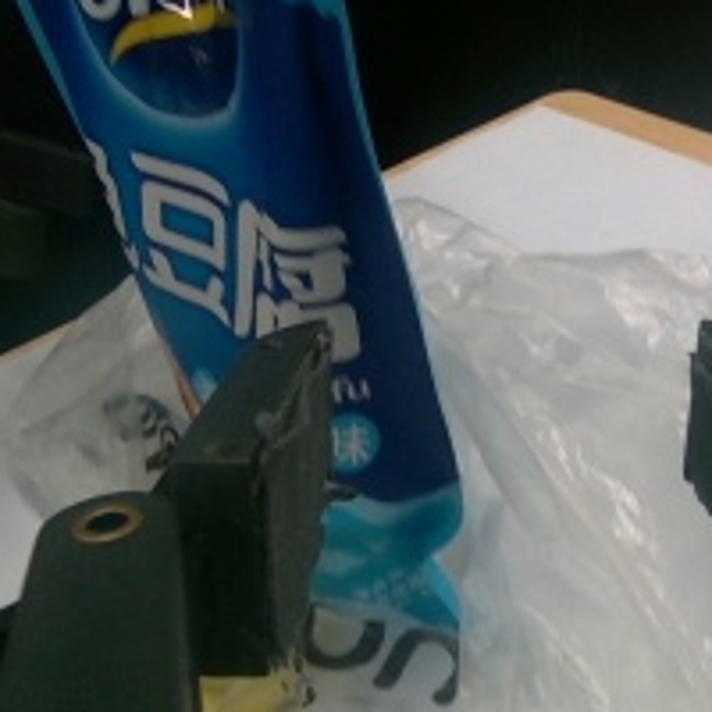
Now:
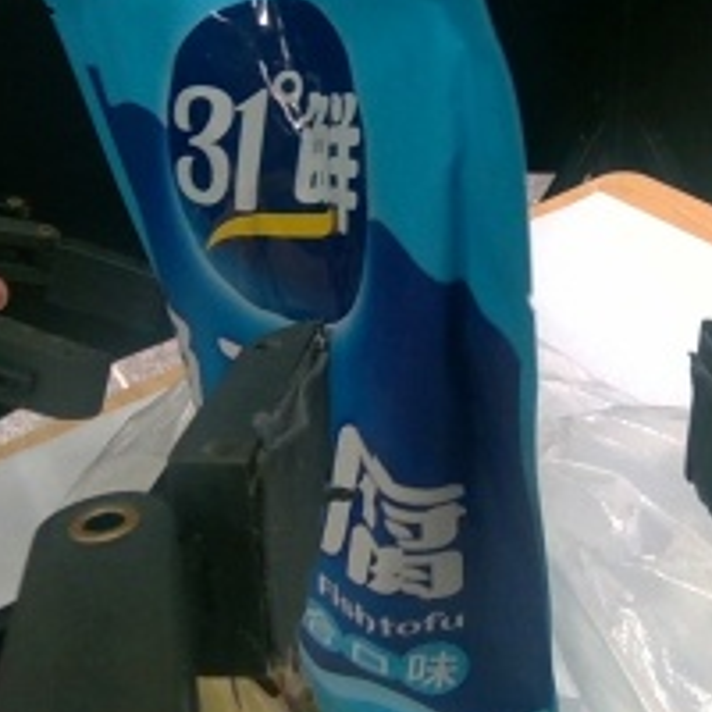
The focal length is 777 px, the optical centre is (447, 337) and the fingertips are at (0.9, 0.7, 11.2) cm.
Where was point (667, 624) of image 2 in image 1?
[582, 429]
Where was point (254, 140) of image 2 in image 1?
out of view
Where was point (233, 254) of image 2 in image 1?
[133, 62]
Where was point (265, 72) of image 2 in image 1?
out of view
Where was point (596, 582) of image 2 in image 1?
[515, 397]
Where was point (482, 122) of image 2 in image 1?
out of view
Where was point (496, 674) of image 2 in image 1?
[409, 452]
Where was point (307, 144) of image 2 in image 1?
out of view
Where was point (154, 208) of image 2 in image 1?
[63, 38]
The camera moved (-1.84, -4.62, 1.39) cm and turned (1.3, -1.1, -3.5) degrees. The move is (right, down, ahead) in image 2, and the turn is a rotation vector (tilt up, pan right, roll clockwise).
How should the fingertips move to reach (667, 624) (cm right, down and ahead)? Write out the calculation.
Match in image 1: (582, 429)
Lens distortion: small
Without the rotation = (582, 429) rotated by (-1.3, 1.1, 3.5) degrees = (591, 456)
Disparity in y = 456 - 624 = -168 px
Pixels from centre = 456 - 337 = 119 px
Depth = (focal length * move down - pixels from centre * move ahead) / disparity = (777 * (-4.62) - 119 * 1.39) / (-168) = (-3589.74 - 165.41) / (-168) = -3755.15 / (-168) = 22.4 cm
Right of the camera = (x - centre x) * depth / focal length = (667 - 447) * 22.4 / 777 = 6.3 cm
Down from the camera = (y - centre y) * depth / focal length = (624 - 337) * 22.4 / 777 = 8.3 cm
From the fingertips = (right, down, depth) - fingertips = (6.3, 8.3, 22.4) - (0.9, 0.7, 11.2) = (5.4, 7.6, 11.2) cm
Would closing now pinch that exact spot? no
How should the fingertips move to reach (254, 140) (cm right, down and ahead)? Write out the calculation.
Match in image 1: out of view, so can't triangulate
Depth by eye ≈ 14.9 cm
Right of the camera = (x - centre x) * depth / focal length = (254 - 447) * 14.9 / 777 = -3.7 cm
Down from the camera = (y - centre y) * depth / focal length = (140 - 337) * 14.9 / 777 = -3.8 cm
From the fingertips = (right, down, depth) - fingertips = (-3.7, -3.8, 14.9) - (0.9, 0.7, 11.2) = (-4.6, -4.5, 3.7) cm
Would closing now pinch that exact spot? no
